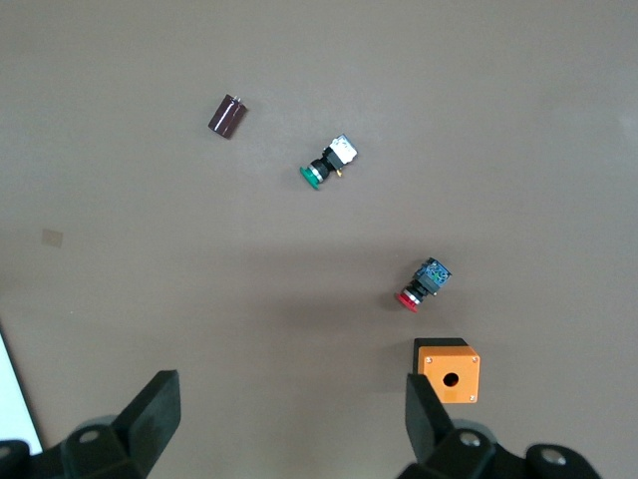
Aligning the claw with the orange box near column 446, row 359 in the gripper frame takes 0.185m right and 0.144m down.
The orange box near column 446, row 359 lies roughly 0.420m from the fingertips.
